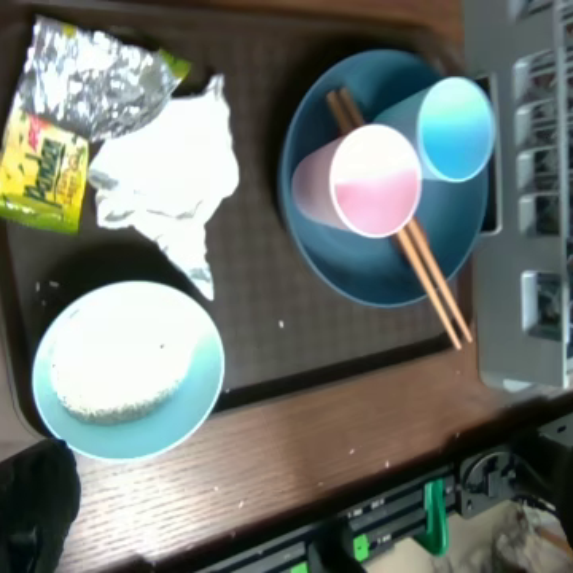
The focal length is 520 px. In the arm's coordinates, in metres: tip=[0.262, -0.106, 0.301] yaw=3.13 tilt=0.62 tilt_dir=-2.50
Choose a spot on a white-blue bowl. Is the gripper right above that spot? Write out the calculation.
White-blue bowl: at (140, 438)
Spot straight below the gripper: (101, 300)
Gap right in the picture: about 0.020 m
Gap up in the picture: about -0.095 m
Picture right, in the arm's axes = (cos(yaw), sin(yaw)) = (cos(3.13), sin(3.13)) = (-1.000, 0.012)
Picture up, in the arm's axes = (-sin(yaw), cos(yaw)) = (-0.012, -1.000)
Move = gap right * picture right + gap up * picture up = 0.020 * (-1.000, 0.012) + (-0.095) * (-0.012, -1.000) = (-0.019, 0.095) m
Target = tip + move = (0.262, -0.106) + (-0.019, 0.095) = (0.243, -0.011) m
Distance to move = sqrt((-0.019)^2 + 0.095^2) = 0.097 m
Lined up (within 0.02 m)? 0.097 >= 0.02, so no
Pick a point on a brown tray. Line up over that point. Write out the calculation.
Brown tray: at (341, 339)
Spot straight below the gripper: (101, 300)
Gap right in the picture: about 0.200 m
Gap up in the picture: about -0.047 m
Picture right, in the arm's axes = (cos(yaw), sin(yaw)) = (cos(3.13), sin(3.13)) = (-1.000, 0.012)
Picture up, in the arm's axes = (-sin(yaw), cos(yaw)) = (-0.012, -1.000)
Move = gap right * picture right + gap up * picture up = 0.200 * (-1.000, 0.012) + (-0.047) * (-0.012, -1.000) = (-0.199, 0.049) m
Target = tip + move = (0.262, -0.106) + (-0.199, 0.049) = (0.063, -0.057) m
Distance to move = sqrt((-0.199)^2 + 0.049^2) = 0.205 m
Lined up already (within 0.02 m)? 0.205 >= 0.02, so no
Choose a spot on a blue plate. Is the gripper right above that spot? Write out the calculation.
Blue plate: at (360, 265)
Spot straight below the gripper: (101, 300)
Gap right in the picture: about 0.215 m
Gap up in the picture: about 0.019 m
Picture right, in the arm's axes = (cos(yaw), sin(yaw)) = (cos(3.13), sin(3.13)) = (-1.000, 0.012)
Picture up, in the arm's axes = (-sin(yaw), cos(yaw)) = (-0.012, -1.000)
Move = gap right * picture right + gap up * picture up = 0.215 * (-1.000, 0.012) + 0.019 * (-0.012, -1.000) = (-0.215, -0.016) m
Target = tip + move = (0.262, -0.106) + (-0.215, -0.016) = (0.047, -0.122) m
Distance to move = sqrt((-0.215)^2 + (-0.016)^2) = 0.216 m
Lined up (within 0.02 m)? 0.216 >= 0.02, so no
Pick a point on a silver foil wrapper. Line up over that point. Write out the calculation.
Silver foil wrapper: at (97, 85)
Spot straight below the gripper: (101, 300)
Gap right in the picture: about 0.000 m
Gap up in the picture: about 0.140 m
Picture right, in the arm's axes = (cos(yaw), sin(yaw)) = (cos(3.13), sin(3.13)) = (-1.000, 0.012)
Picture up, in the arm's axes = (-sin(yaw), cos(yaw)) = (-0.012, -1.000)
Move = gap right * picture right + gap up * picture up = 0.000 * (-1.000, 0.012) + 0.140 * (-0.012, -1.000) = (-0.002, -0.140) m
Target = tip + move = (0.262, -0.106) + (-0.002, -0.140) = (0.260, -0.246) m
Distance to move = sqrt((-0.002)^2 + (-0.140)^2) = 0.140 m
Lined up already (within 0.02 m)? 0.140 >= 0.02, so no
